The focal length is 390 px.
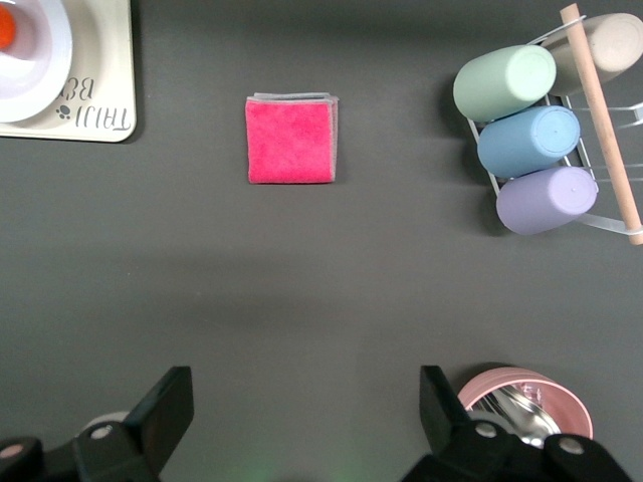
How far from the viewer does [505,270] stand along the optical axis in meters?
0.595

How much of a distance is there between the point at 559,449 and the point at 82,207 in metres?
0.659

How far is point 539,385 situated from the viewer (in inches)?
23.74

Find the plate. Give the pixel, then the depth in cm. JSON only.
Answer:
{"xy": [44, 59], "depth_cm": 53.9}

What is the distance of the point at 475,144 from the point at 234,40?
36.9 cm

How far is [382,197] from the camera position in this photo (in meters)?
0.575

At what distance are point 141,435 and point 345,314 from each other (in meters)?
0.513

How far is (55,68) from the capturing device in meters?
0.540

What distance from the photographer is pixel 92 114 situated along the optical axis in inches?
21.80

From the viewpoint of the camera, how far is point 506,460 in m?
0.096

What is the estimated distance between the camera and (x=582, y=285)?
0.596 meters

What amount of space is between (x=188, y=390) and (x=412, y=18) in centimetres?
54.5

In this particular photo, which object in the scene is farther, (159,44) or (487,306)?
(487,306)

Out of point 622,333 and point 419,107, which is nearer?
point 419,107

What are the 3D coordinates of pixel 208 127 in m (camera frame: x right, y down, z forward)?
(-0.168, -0.166, 0.558)

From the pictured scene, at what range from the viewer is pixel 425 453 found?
0.670 metres

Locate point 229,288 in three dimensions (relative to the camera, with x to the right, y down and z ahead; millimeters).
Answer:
(-150, 73, 611)

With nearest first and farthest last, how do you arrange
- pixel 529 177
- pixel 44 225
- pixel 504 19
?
pixel 529 177, pixel 504 19, pixel 44 225
